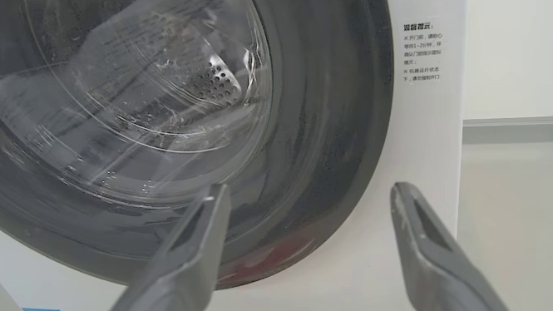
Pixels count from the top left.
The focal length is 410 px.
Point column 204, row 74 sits 433 millimeters from the camera.
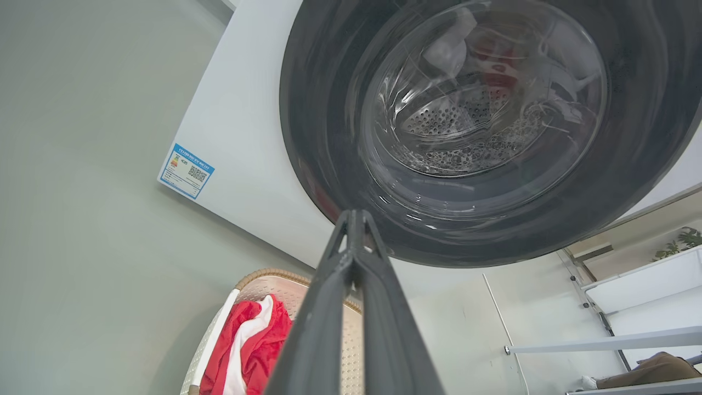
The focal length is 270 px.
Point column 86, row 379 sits 312 millimeters from the camera.
